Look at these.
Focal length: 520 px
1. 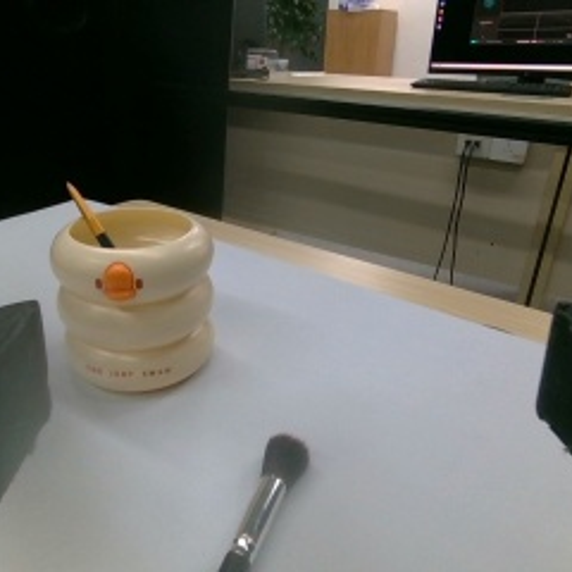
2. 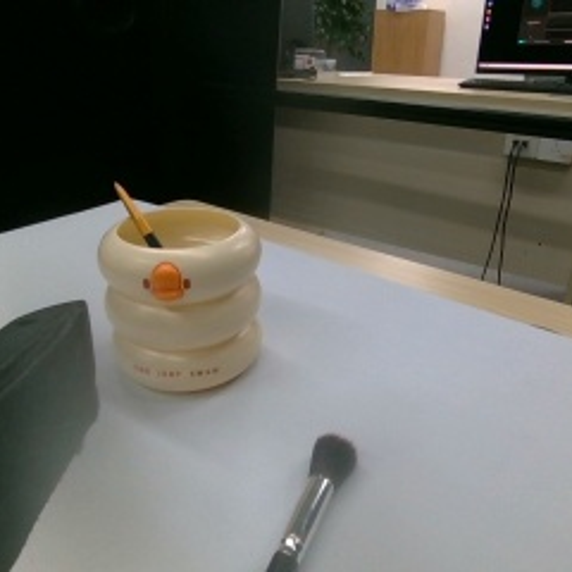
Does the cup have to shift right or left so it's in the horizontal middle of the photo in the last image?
Right
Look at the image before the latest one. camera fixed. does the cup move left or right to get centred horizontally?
Right
